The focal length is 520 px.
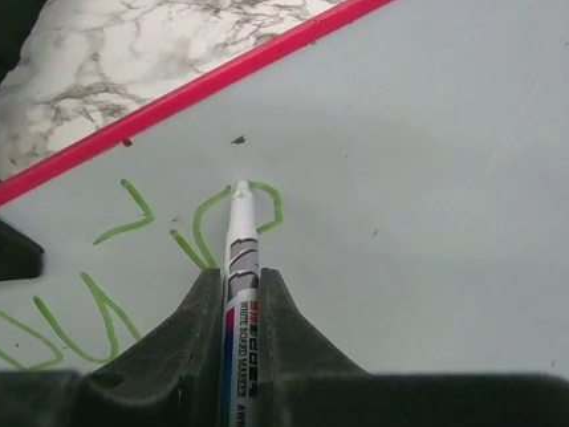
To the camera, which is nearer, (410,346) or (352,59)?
(352,59)

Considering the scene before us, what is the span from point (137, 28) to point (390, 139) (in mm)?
439

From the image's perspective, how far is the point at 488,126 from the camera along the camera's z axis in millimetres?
190

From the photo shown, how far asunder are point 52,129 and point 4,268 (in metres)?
0.38

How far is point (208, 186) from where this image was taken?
0.18 m

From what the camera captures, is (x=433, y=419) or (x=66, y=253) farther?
(x=66, y=253)

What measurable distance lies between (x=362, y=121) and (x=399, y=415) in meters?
0.15

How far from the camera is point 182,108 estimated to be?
169 mm

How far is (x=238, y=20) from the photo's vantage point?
0.51 m

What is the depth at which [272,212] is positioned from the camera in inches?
7.63

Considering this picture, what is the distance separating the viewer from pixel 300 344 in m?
0.09

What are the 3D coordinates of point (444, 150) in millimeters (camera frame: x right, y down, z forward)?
(59, -23, 193)

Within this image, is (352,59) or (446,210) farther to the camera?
(446,210)

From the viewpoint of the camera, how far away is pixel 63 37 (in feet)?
1.85

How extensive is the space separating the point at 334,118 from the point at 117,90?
0.39 metres

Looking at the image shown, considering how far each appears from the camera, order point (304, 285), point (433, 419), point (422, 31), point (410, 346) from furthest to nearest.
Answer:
1. point (410, 346)
2. point (304, 285)
3. point (422, 31)
4. point (433, 419)

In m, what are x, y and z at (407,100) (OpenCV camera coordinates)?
(0.042, -0.039, 0.180)

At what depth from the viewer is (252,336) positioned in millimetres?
113

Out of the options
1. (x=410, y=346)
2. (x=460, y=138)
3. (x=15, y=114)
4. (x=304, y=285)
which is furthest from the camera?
(x=15, y=114)

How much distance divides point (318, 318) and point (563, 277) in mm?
113

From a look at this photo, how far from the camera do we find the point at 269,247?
20.1 cm

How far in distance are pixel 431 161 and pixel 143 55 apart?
41.1 cm

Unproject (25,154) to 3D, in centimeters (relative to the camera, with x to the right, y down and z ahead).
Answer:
(-26.0, -5.9, 51.2)
